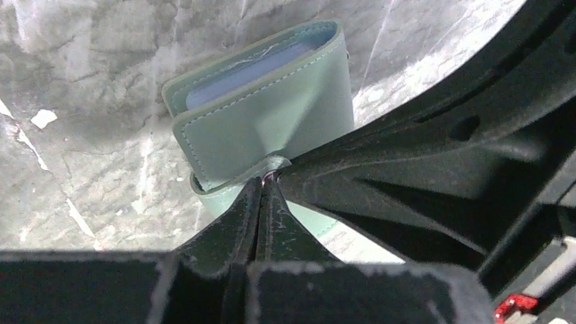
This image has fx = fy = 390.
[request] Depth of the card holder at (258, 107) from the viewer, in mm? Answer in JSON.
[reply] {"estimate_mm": 140}
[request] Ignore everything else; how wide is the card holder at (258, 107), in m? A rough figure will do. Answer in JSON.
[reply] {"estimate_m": 0.05}
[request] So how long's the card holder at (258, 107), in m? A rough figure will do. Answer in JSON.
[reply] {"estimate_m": 0.07}
